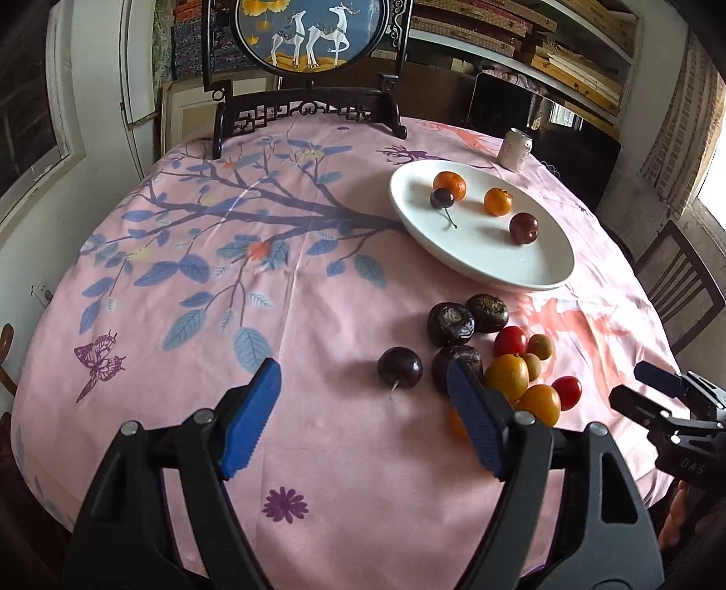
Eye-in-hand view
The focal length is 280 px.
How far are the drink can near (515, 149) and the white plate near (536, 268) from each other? 34.8 centimetres
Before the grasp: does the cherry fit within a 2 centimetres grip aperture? no
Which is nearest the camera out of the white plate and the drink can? the white plate
